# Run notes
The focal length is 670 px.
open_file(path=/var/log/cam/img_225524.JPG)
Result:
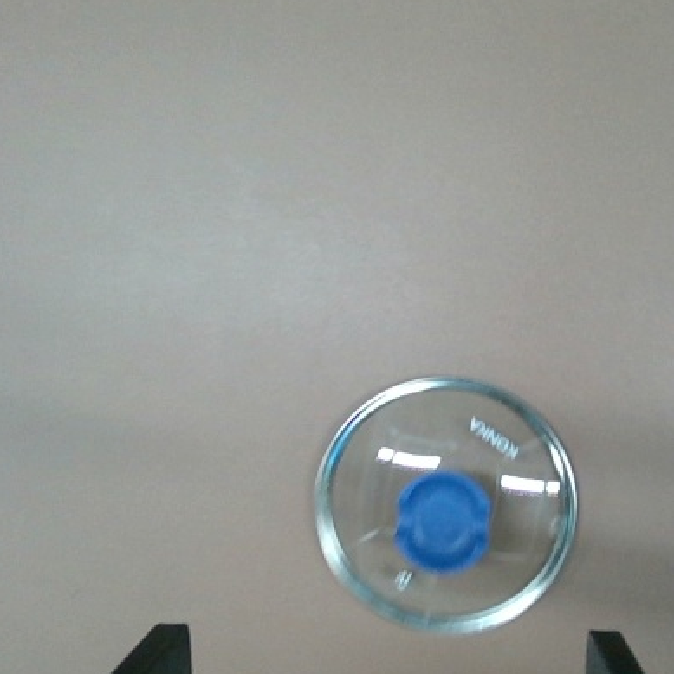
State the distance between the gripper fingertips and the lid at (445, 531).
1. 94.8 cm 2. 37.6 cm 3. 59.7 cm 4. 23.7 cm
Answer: 4.
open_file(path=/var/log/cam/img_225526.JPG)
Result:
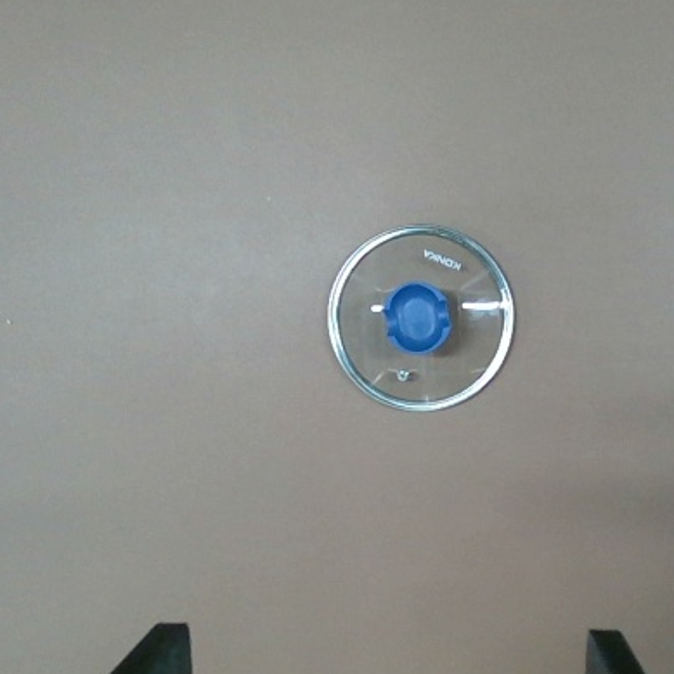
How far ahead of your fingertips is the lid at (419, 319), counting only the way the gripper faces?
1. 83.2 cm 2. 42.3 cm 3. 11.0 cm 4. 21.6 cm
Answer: 2.
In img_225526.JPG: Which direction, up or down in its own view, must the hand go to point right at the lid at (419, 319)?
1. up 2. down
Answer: 1.
